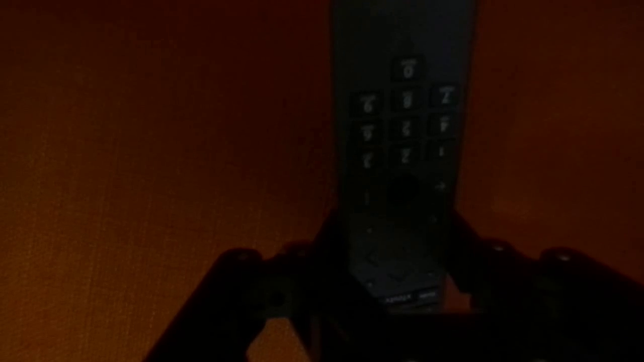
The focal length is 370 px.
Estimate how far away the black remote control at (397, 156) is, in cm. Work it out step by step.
True size ≈ 4.4 cm
Opposite edges: (336, 156), (458, 156)
Apparent size = 458 − 336 = 122 px
Distance from the camera = focal length × true size / apparent size = 370 × 4.4 / 122 = 13.3 cm
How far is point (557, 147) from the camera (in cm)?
19.6
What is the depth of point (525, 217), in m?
0.199
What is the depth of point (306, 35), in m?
0.177
